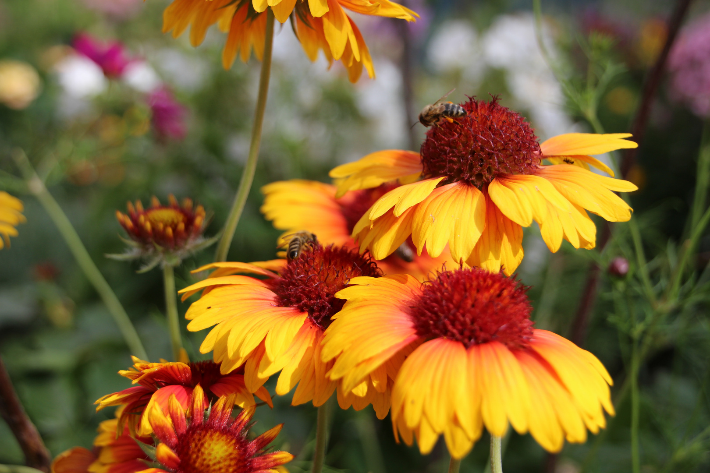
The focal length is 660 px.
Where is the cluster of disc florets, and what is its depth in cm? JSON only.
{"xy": [481, 145], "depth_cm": 17.4}
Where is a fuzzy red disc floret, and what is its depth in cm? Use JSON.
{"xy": [473, 309], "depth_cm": 14.6}
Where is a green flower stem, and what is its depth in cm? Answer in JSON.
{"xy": [253, 148], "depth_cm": 17.3}
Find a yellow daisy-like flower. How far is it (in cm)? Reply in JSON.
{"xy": [488, 190], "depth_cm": 16.6}
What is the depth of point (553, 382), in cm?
13.1
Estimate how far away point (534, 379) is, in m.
0.13
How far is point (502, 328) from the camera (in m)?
0.14
